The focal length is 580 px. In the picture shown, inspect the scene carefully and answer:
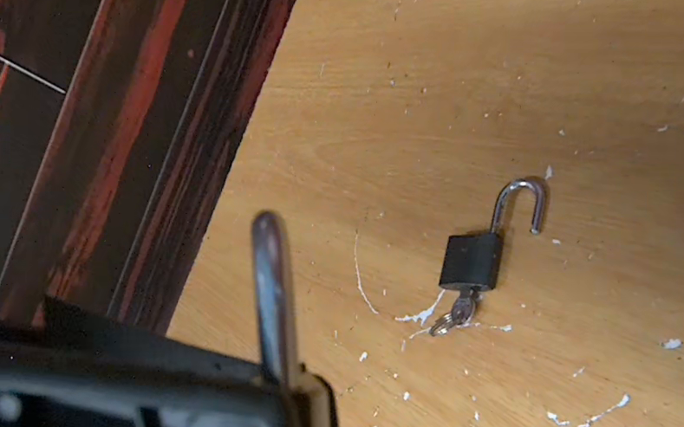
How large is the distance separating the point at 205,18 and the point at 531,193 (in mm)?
449

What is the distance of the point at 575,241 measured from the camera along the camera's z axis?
294mm

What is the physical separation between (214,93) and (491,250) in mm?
437

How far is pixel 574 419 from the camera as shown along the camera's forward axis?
0.258m

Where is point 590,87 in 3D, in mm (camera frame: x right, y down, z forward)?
(127, -57, 323)

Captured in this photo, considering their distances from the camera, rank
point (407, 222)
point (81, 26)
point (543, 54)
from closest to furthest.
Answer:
point (543, 54), point (407, 222), point (81, 26)

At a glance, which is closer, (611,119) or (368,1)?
(611,119)

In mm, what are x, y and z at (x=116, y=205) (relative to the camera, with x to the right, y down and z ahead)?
(-242, -5, 619)

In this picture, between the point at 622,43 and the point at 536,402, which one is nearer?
the point at 536,402

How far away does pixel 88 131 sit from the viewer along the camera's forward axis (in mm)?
593

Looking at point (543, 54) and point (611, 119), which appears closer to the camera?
point (611, 119)

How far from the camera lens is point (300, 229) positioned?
472 millimetres

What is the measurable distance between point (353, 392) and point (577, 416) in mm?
146

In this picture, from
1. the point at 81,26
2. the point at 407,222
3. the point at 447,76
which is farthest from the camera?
the point at 81,26

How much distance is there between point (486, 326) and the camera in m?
0.311

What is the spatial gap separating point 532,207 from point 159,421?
280 mm

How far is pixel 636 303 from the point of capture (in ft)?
0.854

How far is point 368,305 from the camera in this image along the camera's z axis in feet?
1.253

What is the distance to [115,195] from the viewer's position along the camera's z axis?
24.26 inches

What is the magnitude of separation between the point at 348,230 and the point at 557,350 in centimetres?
18.6

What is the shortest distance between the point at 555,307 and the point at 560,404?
0.045 m

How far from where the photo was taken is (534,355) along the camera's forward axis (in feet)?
0.934

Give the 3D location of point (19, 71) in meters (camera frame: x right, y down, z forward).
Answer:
(-0.301, -0.120, 0.552)
